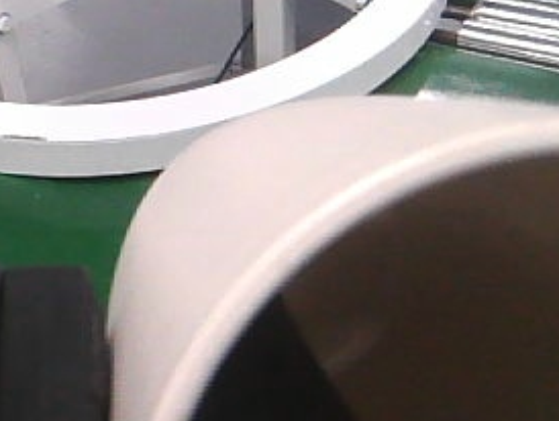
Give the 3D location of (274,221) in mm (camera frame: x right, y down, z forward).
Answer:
(-1, 1, 96)

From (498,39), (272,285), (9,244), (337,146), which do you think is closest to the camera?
(272,285)

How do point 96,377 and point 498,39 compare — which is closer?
point 96,377

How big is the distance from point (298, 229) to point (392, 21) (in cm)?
67.0

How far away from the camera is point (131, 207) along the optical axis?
0.66 metres

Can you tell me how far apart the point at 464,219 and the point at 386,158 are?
0.08 meters

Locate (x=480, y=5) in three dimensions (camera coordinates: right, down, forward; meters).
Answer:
(0.159, -0.164, 0.826)

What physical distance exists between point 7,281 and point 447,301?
8.6 centimetres

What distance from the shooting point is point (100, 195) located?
668 millimetres

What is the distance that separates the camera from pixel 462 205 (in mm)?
166

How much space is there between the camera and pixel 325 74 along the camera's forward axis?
2.280 ft

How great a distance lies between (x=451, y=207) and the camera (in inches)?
6.62

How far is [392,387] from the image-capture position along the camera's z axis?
0.18 m

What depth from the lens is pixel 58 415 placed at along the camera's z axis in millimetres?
92

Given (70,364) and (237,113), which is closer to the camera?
(70,364)

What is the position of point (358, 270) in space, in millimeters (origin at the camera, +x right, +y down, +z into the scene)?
(13, 10, 184)

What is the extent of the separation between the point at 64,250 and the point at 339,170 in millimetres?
547

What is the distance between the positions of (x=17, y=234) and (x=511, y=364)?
517 millimetres

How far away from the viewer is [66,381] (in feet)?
0.32

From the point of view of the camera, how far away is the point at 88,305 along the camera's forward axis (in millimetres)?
110

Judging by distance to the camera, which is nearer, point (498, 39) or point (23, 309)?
point (23, 309)

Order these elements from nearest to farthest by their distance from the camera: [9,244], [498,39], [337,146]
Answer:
[337,146], [9,244], [498,39]
